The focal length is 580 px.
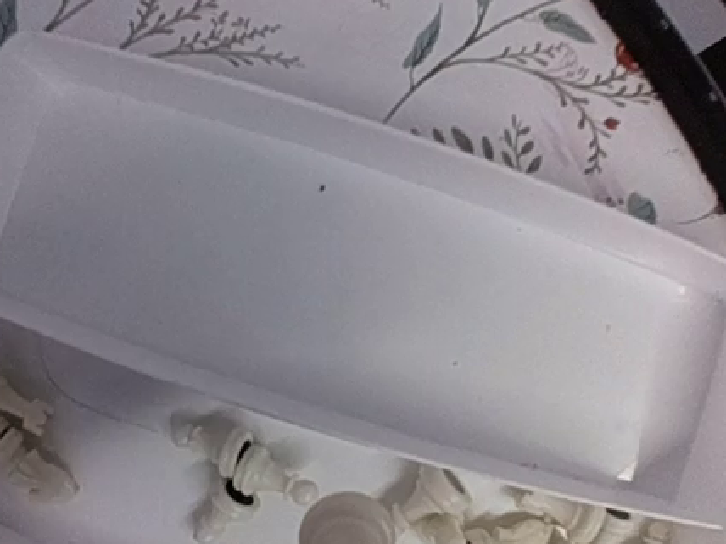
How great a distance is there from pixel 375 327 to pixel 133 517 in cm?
10.1

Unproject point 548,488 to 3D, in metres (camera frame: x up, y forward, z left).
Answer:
(-0.061, 0.151, -0.053)

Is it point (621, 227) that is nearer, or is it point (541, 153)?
point (621, 227)

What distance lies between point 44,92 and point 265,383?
4.90 inches

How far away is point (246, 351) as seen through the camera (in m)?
0.174

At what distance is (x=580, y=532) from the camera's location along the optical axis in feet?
0.540

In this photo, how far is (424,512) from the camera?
16.8 cm

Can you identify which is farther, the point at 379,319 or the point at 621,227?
the point at 379,319

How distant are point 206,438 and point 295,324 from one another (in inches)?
1.76

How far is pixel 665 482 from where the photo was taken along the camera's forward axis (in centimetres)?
18.3

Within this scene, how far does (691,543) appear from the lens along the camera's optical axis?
0.163 meters

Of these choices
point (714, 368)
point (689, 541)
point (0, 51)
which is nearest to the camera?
point (0, 51)

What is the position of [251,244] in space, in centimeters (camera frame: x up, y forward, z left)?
(0.8, 17.7, 3.4)

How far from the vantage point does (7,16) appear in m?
0.179

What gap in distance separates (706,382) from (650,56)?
0.122m

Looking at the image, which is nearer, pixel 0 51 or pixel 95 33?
pixel 0 51

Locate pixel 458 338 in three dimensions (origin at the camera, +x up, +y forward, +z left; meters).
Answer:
(-0.021, 0.180, -0.030)

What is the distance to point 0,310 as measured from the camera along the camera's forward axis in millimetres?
141

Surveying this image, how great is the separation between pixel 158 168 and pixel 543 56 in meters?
0.139

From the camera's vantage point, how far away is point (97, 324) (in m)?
0.171

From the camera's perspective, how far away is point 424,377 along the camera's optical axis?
0.585 feet

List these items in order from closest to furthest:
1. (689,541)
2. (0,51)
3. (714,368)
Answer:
(0,51) < (689,541) < (714,368)

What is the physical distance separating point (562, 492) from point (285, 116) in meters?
0.133
